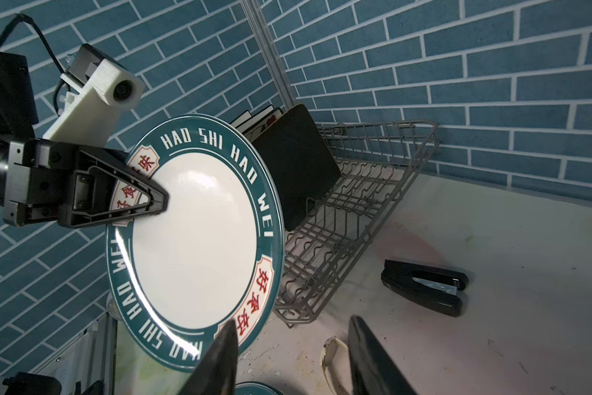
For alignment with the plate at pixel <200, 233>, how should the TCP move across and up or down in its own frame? left 73 mm, down 33 mm
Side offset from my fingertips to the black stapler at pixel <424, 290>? right 181 mm
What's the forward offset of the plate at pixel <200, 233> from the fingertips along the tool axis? 101 mm
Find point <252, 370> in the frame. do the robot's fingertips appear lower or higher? higher
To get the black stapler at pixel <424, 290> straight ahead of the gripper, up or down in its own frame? down
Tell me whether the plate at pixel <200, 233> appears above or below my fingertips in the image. above
